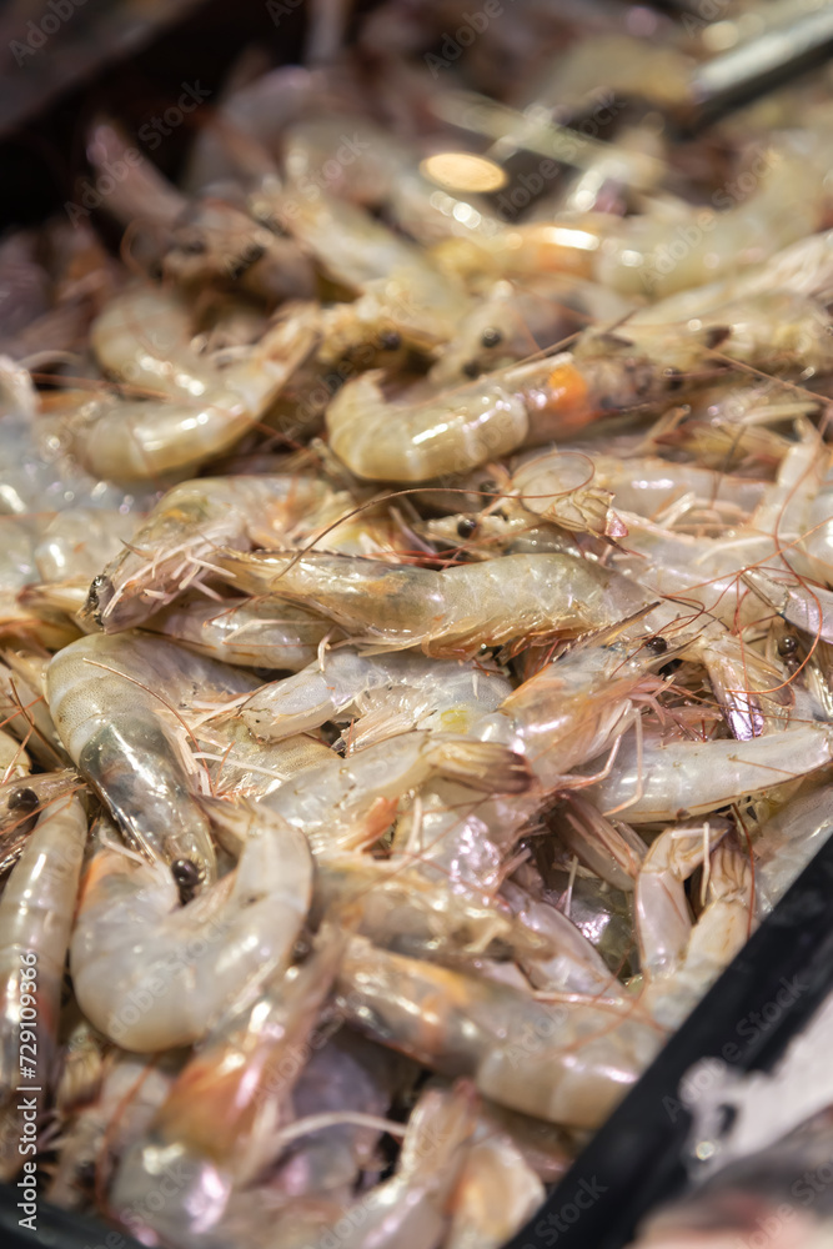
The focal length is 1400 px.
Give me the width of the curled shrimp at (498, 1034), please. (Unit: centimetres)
2.0 cm.
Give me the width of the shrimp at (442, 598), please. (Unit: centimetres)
2.1 cm.
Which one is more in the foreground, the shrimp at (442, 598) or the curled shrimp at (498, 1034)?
The curled shrimp.
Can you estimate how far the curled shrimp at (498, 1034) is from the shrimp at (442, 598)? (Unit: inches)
4.4 in.
